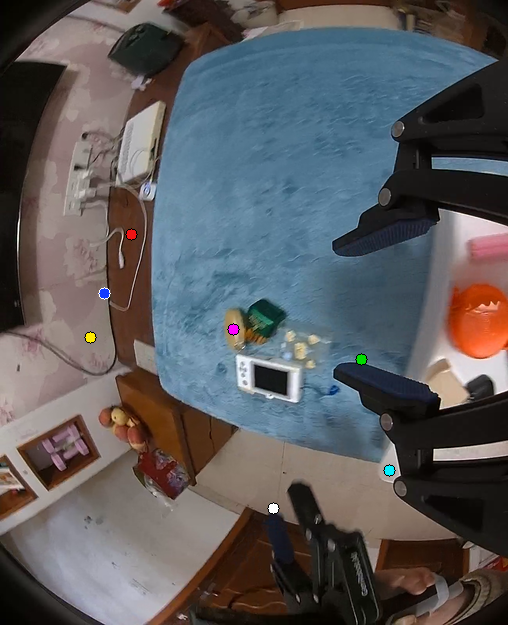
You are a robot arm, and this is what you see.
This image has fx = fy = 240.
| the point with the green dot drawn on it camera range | 266 millimeters |
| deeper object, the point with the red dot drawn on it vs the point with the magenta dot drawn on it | The point with the red dot drawn on it |
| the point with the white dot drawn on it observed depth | 1384 millimeters |
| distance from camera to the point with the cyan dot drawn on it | 201 millimeters |
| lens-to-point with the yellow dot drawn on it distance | 853 millimeters |
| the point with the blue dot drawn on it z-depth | 902 millimeters |
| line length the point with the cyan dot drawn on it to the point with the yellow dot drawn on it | 1166 millimeters |
